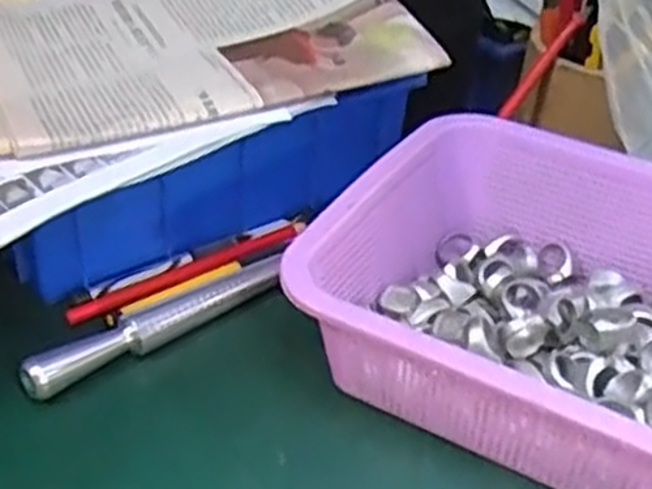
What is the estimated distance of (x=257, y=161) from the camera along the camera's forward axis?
1.809ft

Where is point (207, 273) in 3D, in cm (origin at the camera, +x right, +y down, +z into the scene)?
(-7.1, 1.7, 53.4)

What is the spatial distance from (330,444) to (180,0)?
1.074ft

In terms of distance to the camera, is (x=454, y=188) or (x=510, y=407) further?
(x=454, y=188)

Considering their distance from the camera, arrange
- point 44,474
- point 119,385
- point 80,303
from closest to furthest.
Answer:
1. point 44,474
2. point 119,385
3. point 80,303

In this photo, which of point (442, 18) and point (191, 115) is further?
point (442, 18)

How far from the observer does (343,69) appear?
0.547m

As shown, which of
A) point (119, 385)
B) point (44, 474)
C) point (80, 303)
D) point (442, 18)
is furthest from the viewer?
point (442, 18)

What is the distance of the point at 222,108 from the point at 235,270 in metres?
0.097

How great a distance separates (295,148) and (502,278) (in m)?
0.150

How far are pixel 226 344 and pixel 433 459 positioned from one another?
135mm

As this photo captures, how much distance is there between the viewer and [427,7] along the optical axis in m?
0.632

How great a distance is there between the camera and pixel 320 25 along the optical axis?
1.905 ft

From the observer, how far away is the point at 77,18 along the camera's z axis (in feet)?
2.007

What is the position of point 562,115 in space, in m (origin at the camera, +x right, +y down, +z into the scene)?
(0.162, -0.088, 0.632)

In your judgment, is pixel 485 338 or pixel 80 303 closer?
pixel 485 338

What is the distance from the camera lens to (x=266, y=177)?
565mm

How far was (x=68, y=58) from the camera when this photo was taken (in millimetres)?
575

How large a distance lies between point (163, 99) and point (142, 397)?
0.172m

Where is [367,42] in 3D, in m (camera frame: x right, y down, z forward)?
(0.025, -0.124, 0.561)

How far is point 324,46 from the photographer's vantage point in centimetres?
56.6

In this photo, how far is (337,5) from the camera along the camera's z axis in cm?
58.9

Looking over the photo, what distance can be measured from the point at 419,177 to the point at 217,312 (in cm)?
14.1
